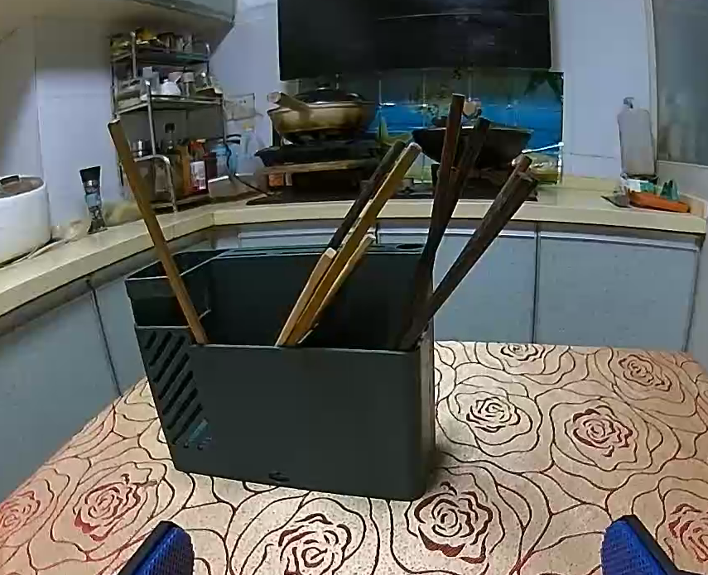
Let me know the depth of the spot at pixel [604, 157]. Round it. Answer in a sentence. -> The estimated depth of the spot at pixel [604, 157] from the camera is 147 centimetres.
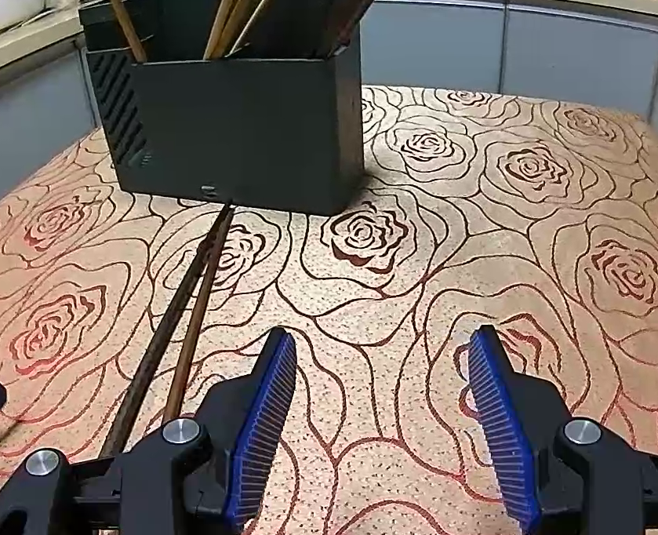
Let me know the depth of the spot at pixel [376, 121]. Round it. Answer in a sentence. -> The estimated depth of the spot at pixel [376, 121] from the camera is 47 centimetres.
